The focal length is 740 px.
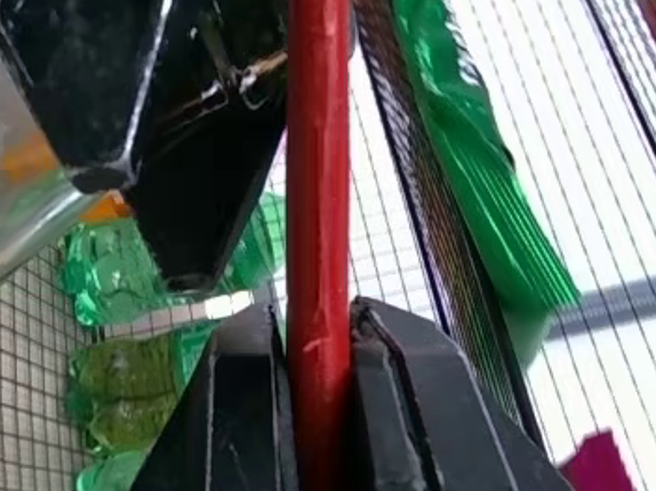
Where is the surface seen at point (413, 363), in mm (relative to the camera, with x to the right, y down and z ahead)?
(8, 12, 74)

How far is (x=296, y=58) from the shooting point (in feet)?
0.229

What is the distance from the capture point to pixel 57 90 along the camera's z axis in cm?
6.2

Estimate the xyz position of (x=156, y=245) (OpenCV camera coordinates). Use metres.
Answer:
(-0.025, 0.000, 0.104)

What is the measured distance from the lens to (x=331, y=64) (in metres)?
0.070

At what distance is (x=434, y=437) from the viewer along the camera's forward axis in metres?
0.066

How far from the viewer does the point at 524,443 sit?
0.068 metres

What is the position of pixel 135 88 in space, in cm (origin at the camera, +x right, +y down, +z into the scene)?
(-1.6, -1.3, 6.2)

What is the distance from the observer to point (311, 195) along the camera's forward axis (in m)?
0.070

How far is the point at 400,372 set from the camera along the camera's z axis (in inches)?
2.94

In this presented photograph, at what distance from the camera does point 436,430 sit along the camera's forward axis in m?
0.067

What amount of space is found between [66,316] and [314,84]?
0.386m

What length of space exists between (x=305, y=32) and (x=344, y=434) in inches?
1.51

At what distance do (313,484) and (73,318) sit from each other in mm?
392

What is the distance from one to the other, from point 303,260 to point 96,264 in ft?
1.219

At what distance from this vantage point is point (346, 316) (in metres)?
0.073
